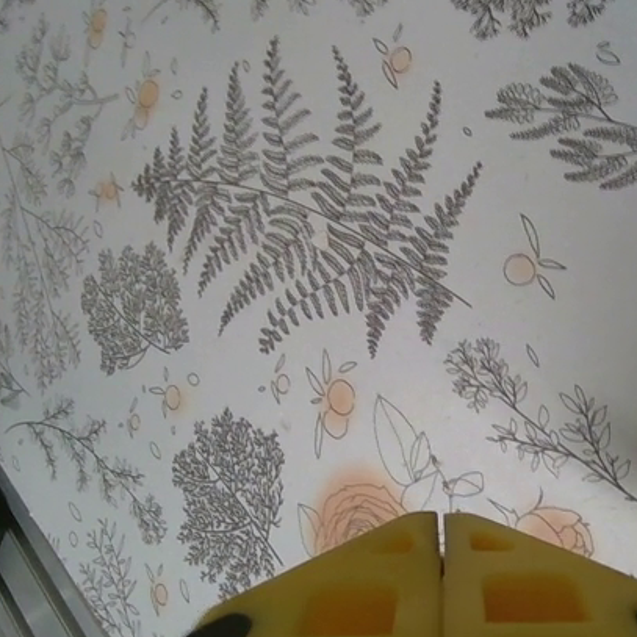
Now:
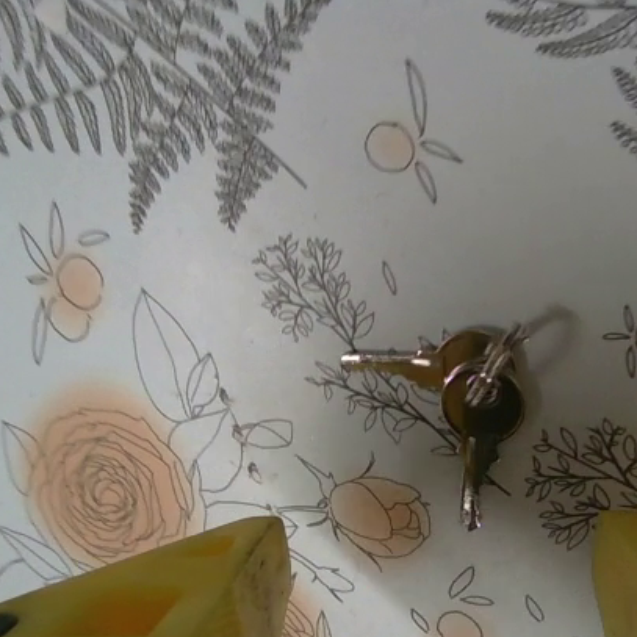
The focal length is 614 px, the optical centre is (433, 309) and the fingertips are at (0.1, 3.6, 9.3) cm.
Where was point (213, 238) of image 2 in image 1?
[418, 352]
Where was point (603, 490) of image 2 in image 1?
out of view
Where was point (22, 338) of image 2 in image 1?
[308, 442]
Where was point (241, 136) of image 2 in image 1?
[429, 284]
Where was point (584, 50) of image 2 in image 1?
[630, 179]
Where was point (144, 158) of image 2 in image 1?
[374, 310]
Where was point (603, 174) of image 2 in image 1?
out of view
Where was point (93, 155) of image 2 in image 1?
[345, 315]
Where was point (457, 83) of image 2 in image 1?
[554, 220]
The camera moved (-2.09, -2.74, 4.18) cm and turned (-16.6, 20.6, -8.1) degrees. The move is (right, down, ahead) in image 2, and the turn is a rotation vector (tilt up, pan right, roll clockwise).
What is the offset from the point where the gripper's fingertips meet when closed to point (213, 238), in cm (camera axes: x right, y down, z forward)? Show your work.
In image 1: (418, 352)
Lens distortion: small
Corrected for the turn = (418, 352) rotated by (16.6, -20.6, 8.1) degrees = (188, 147)
Shift in y = 147 - 238 = -91 px
Pixels from centre = 147 - 309 = -162 px
Depth = (focal length * move down - pixels from centre * move ahead) / shift = (614 * (-2.74) - (-162) * 4.18) / (-91) = (-1682.36 - (-677.16)) / (-91) = -1005.2 / (-91) = 11.0 cm
Right of the camera = (x - centre x) * depth / focal length = (213 - 433) * 11.0 / 614 = -3.9 cm
Down from the camera = (y - centre y) * depth / focal length = (238 - 309) * 11.0 / 614 = -1.3 cm
Offset = (right, down, depth) - fingertips = (-3.9, -1.3, 11.0) - (0.1, 3.6, 9.3) = (-4.0, -4.9, 1.7) cm
If I closed now, would that point be between the fingertips? no
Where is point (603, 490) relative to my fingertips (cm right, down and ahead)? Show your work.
In image 1: out of view, so can't triangulate
Depth by eye ~ 10.2 cm
Right of the camera = (x - centre x) * depth / focal length = (603 - 433) * 10.2 / 614 = 2.8 cm
Down from the camera = (y - centre y) * depth / focal length = (490 - 309) * 10.2 / 614 = 3.0 cm
Offset = (right, down, depth) - fingertips = (2.8, 3.0, 10.2) - (0.1, 3.6, 9.3) = (2.7, -0.6, 0.9) cm
If I closed now, would that point be between the fingertips? maybe
